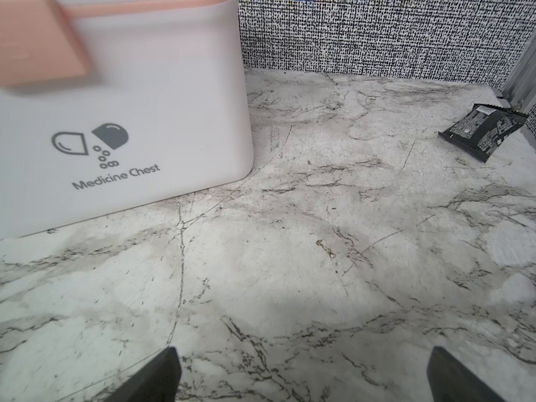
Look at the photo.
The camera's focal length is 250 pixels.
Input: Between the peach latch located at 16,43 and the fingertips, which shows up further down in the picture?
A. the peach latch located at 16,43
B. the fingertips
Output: B
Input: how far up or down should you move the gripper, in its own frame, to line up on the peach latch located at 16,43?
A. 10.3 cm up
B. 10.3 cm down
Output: A
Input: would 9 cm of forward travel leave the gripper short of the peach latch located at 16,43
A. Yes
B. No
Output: B
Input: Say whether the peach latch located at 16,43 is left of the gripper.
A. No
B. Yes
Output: B
